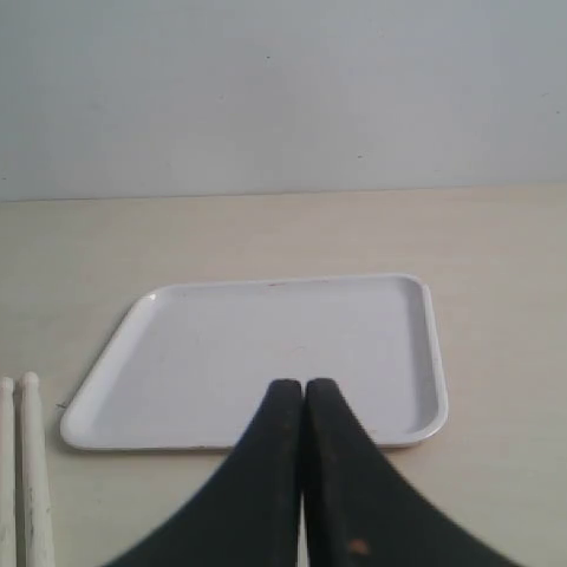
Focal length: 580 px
Q: Suppose a half-photo thumbnail must include the part of the tray seen at (136, 319). Which half, left or right, should it show?
A: left
Q: If a plan requires the drumsticks seen at (36, 475) to be left of the gripper in the camera view, is that requirement met?
A: yes
Q: To put the tray seen at (136, 319) dead centre, is aiming the camera a bit more to the left the correct fix?
A: yes
